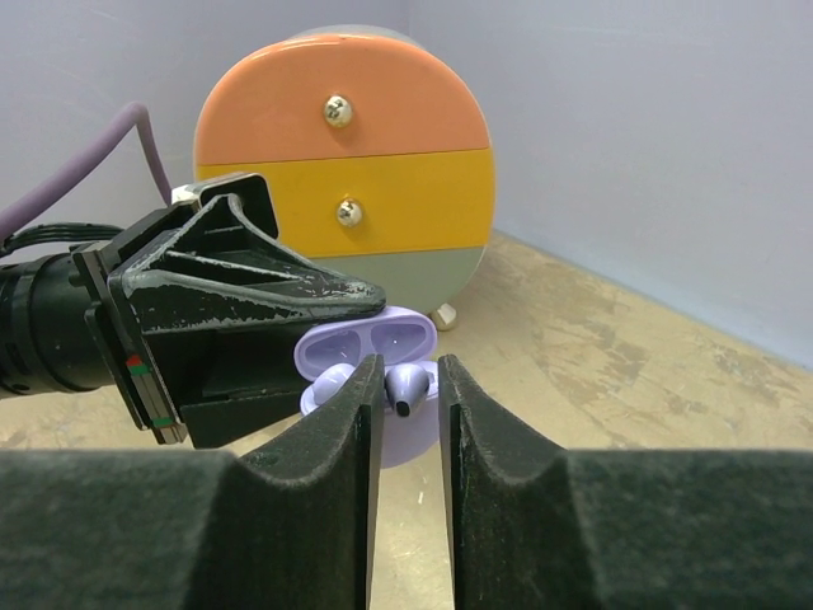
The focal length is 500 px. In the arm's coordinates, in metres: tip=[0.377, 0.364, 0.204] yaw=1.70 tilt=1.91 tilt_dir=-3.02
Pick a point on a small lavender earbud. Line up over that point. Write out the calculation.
Small lavender earbud: at (408, 381)
Spot straight below the gripper: (413, 409)
Error right in the picture ≈ -0.001 m
Error up in the picture ≈ -0.005 m (measured in the arm's xy plane; from this camera angle, the point appears above the landing spot)
Picture right, in the arm's axes = (cos(yaw), sin(yaw)) = (cos(1.70), sin(1.70)) = (-0.129, 0.992)
Picture up, in the arm's axes = (-sin(yaw), cos(yaw)) = (-0.992, -0.129)
Move = error right × picture right + error up × picture up = -0.001 × (-0.129, 0.992) + (-0.005) × (-0.992, -0.129) = (0.005, 0.000) m
Target = tip + move = (0.377, 0.364) + (0.005, 0.000) = (0.382, 0.364) m
Distance to move = √(0.005² + 0.000²) = 0.005 m
Lined up to begin with (within 0.02 m)? 0.005 < 0.02, so yes
